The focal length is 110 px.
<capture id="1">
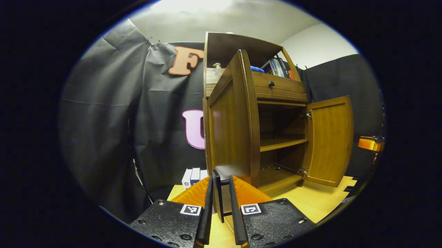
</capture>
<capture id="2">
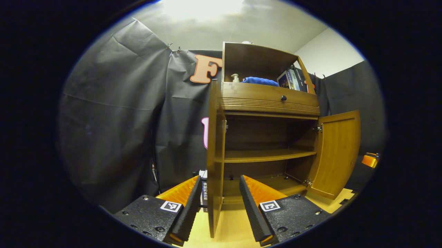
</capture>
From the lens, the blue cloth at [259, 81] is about 46cm away.
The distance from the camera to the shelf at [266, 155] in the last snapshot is 49cm.
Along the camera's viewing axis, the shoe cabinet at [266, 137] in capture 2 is 77cm out.
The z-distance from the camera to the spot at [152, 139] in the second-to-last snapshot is 54cm.
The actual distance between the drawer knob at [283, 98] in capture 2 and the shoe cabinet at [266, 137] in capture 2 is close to 43cm.
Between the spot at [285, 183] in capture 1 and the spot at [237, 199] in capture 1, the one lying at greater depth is the spot at [285, 183] in capture 1.
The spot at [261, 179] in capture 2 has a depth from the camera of 72cm.
